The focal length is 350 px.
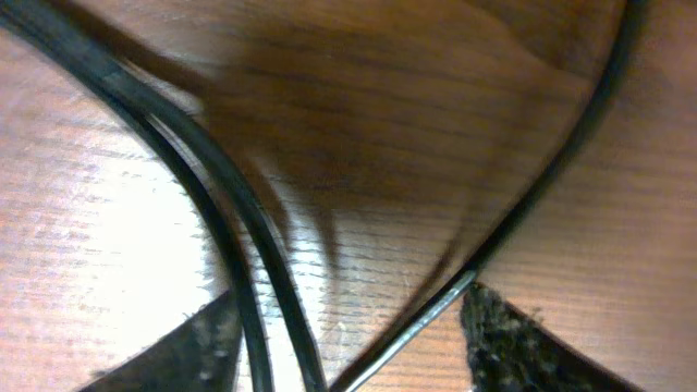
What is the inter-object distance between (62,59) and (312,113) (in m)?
0.05

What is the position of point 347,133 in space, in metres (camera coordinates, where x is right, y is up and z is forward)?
(0.001, 0.014, 0.082)

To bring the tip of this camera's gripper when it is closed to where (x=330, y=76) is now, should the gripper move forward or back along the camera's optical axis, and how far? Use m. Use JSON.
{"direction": "back", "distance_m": 0.018}

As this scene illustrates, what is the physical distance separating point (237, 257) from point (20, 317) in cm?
5.9

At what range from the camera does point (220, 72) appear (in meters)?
0.07

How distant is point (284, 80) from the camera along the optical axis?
2.98 inches

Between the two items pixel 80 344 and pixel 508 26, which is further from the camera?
pixel 80 344

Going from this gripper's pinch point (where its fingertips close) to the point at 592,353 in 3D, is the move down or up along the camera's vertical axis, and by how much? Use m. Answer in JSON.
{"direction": "down", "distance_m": 0.019}

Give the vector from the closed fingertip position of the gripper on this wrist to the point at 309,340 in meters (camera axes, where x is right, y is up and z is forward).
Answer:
(-0.010, -0.007, 0.008)

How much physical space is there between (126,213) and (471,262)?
9.0cm

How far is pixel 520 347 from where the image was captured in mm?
66

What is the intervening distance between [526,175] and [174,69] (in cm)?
8.6

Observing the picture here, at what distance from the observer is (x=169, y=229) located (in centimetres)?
8.6

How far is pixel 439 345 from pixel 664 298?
0.07 meters

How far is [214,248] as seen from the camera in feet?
0.29

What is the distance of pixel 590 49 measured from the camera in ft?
0.26

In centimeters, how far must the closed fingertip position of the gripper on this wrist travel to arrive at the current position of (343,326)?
0.9

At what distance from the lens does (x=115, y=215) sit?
0.08 meters

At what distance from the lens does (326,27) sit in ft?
0.24

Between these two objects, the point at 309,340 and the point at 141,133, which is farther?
the point at 309,340

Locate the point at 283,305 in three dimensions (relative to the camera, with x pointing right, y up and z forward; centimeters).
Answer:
(-1.7, -3.0, 9.6)

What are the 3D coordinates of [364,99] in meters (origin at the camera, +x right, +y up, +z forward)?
(0.004, 0.021, 0.079)

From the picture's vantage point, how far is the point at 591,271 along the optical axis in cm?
10.5

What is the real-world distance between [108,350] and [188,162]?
0.203 ft
